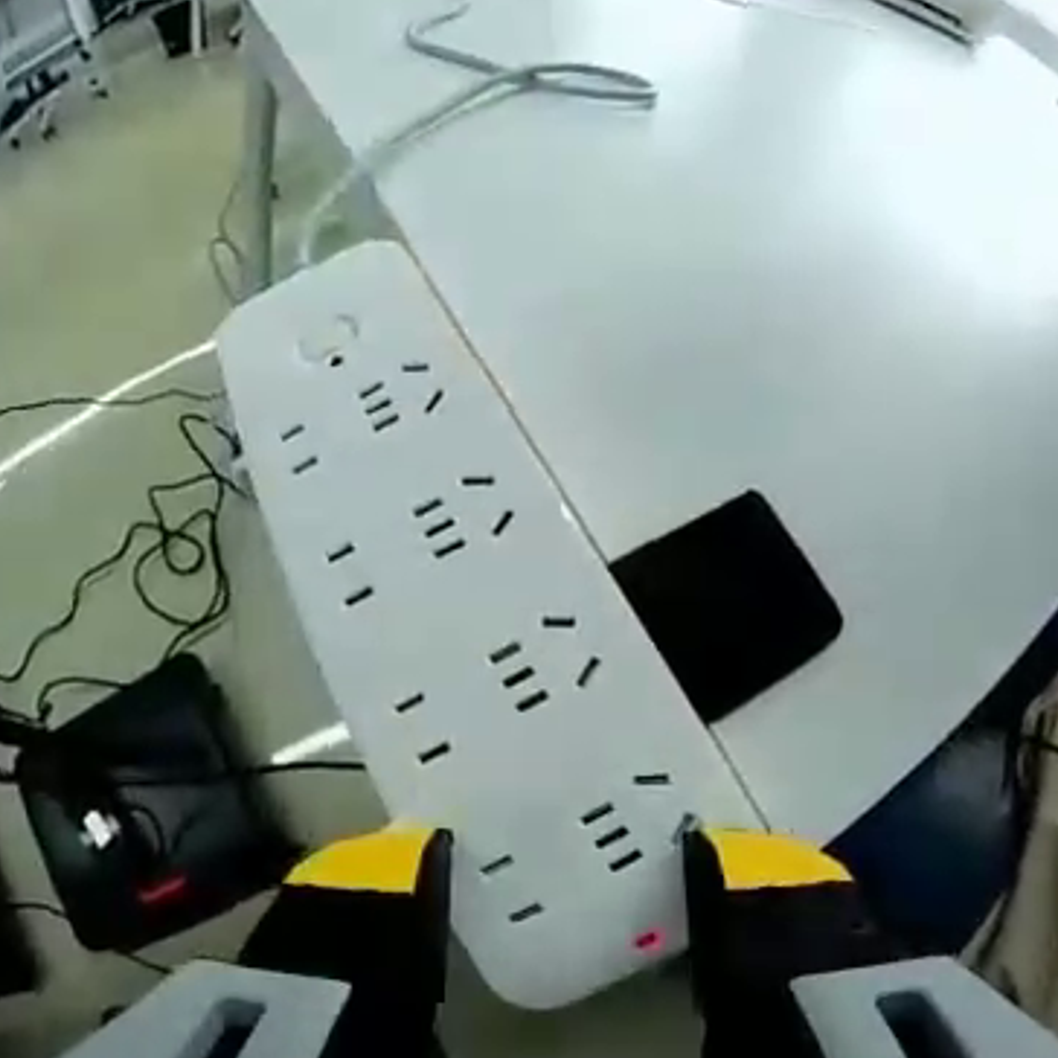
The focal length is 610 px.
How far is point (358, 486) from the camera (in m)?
0.153
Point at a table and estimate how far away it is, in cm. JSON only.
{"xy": [864, 202], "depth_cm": 25.8}
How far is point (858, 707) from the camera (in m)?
0.152
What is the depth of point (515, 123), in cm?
25.3
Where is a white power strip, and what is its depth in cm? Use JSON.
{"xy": [443, 620], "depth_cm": 14.0}
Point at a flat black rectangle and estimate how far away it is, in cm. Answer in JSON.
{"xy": [731, 603], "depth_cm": 16.0}
